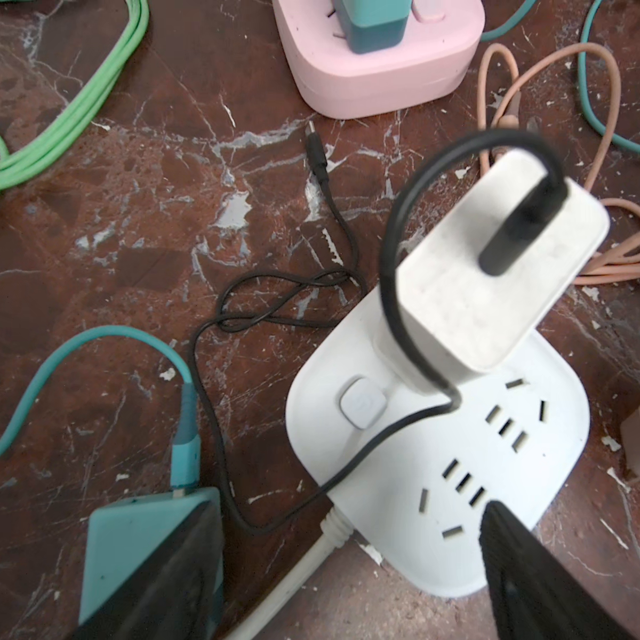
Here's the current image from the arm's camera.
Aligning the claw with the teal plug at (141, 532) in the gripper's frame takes 2.8 inches to the left and 1.1 inches down.
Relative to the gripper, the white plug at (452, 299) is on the right.
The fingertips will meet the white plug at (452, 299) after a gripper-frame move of 1.0 inches to the right, 2.1 inches up and 0.6 inches forward.
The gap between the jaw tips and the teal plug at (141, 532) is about 3.1 inches.
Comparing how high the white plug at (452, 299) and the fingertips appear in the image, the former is higher.
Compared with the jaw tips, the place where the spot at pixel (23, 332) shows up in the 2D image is higher.
